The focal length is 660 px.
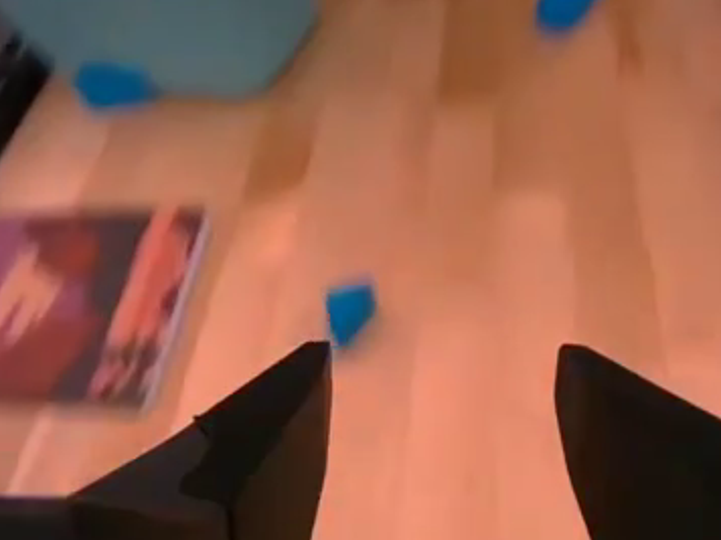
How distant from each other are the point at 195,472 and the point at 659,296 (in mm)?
372

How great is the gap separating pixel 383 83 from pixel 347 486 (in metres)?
0.330

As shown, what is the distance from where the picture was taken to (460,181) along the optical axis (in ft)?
1.521

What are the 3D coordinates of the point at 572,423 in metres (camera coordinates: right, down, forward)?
(0.031, 0.023, 0.096)

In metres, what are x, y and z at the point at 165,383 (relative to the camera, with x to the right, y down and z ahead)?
(-0.120, 0.070, 0.409)

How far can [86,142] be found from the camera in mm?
562

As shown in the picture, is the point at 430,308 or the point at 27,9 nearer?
the point at 430,308

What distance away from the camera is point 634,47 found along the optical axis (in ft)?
1.684

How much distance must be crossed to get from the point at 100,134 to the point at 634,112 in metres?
0.435

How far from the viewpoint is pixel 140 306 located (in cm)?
44.1

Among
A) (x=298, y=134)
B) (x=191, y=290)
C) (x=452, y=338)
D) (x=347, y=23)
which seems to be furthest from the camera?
(x=347, y=23)

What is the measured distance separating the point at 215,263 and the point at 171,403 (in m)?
0.104

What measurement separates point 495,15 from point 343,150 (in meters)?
0.198

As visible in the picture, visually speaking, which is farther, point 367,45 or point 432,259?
point 367,45

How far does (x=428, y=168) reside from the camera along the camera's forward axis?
1.562ft

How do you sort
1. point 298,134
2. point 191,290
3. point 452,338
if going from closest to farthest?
point 452,338
point 191,290
point 298,134

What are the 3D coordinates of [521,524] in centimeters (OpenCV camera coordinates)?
(8.1, 12.8, 32.5)

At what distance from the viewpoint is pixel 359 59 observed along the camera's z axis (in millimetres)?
566

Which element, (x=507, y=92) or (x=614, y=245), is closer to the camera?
(x=614, y=245)

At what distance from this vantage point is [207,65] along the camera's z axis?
0.528m

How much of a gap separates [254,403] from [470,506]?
0.282m

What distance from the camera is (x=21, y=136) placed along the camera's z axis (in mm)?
584

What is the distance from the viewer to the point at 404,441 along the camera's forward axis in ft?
1.185
